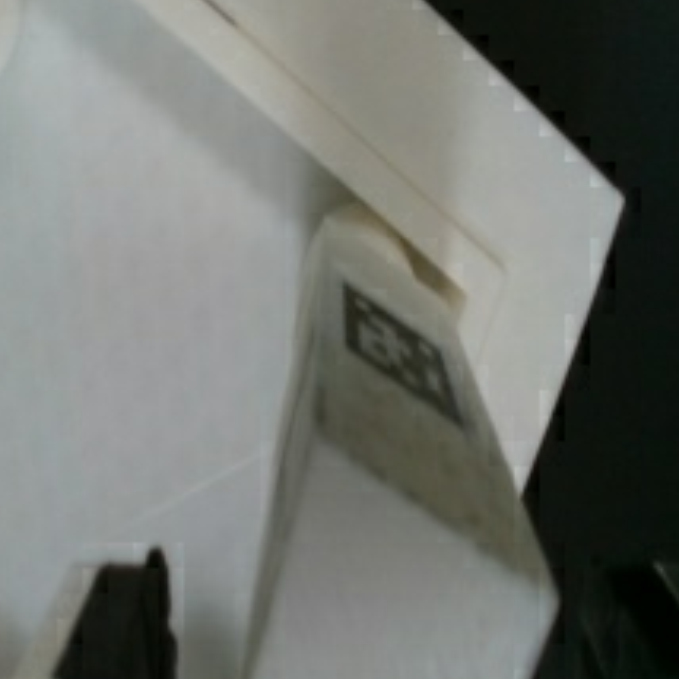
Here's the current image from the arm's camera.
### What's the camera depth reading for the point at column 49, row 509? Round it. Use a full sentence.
As far as I can tell, the point at column 49, row 509 is 15 centimetres from the camera.

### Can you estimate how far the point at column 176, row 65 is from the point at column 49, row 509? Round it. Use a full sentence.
Going straight from the point at column 49, row 509 to the point at column 176, row 65 covers 9 centimetres.

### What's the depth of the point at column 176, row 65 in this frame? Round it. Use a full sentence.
The point at column 176, row 65 is at a depth of 13 centimetres.

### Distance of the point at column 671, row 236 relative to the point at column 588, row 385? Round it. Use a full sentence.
From the point at column 588, row 385 to the point at column 671, row 236 it is 3 centimetres.

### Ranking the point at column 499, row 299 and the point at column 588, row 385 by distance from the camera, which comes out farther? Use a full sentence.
Ranking the point at column 499, row 299 and the point at column 588, row 385 by depth, the farther comes out as the point at column 588, row 385.

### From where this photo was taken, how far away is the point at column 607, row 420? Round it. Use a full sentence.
Seen from the camera, the point at column 607, row 420 lies at a depth of 15 centimetres.

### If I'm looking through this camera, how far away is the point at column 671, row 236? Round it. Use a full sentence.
Looking through the camera, the point at column 671, row 236 is about 14 centimetres away.

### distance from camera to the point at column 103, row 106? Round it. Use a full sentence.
The distance from the camera to the point at column 103, row 106 is 14 centimetres.

